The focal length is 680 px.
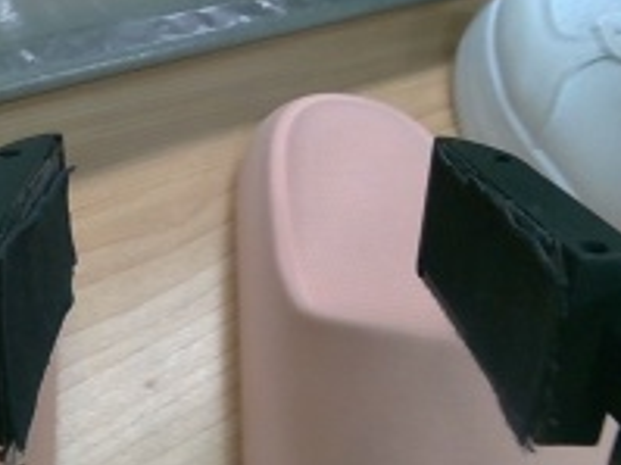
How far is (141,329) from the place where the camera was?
0.214 meters

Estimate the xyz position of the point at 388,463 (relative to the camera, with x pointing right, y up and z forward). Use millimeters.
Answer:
(17, -52, 159)

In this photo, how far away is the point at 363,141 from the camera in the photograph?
0.261 meters

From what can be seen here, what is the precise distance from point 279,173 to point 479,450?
0.377 ft

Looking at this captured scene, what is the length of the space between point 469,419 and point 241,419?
2.90 inches

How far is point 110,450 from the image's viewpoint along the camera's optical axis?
0.618 feet

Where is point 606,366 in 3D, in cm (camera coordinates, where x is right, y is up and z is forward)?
(3.4, -1.5, 8.5)

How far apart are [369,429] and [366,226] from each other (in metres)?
0.089

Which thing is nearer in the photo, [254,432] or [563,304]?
[563,304]

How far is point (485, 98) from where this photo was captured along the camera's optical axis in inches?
12.53

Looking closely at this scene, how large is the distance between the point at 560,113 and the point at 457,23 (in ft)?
0.413

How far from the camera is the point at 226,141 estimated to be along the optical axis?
0.900 feet

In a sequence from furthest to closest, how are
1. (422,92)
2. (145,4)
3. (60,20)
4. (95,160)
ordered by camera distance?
(422,92) → (145,4) → (60,20) → (95,160)

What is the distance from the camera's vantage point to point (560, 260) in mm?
83

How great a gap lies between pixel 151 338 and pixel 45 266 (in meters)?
0.127

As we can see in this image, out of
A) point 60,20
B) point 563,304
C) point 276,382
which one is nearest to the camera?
point 563,304

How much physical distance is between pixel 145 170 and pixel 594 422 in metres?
0.194

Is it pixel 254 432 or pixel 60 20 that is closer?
pixel 254 432

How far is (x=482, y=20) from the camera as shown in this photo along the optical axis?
346mm

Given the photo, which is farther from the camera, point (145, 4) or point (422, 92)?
point (422, 92)

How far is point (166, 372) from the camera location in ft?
0.683

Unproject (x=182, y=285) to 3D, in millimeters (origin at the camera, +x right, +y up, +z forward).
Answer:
(-44, -18, 228)

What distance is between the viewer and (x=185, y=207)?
0.812 ft
